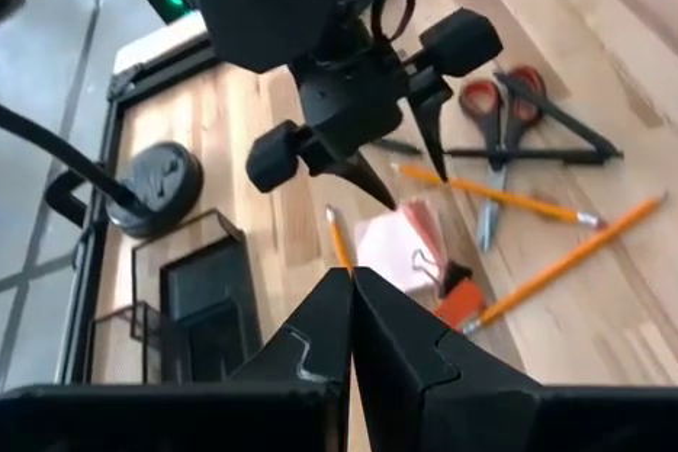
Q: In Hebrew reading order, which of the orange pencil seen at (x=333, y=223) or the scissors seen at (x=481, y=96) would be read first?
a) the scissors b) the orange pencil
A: a) the scissors
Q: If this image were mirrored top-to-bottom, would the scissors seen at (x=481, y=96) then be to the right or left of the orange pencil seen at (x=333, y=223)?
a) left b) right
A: b) right
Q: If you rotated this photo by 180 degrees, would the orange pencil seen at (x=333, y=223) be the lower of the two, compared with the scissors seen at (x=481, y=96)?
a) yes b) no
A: b) no
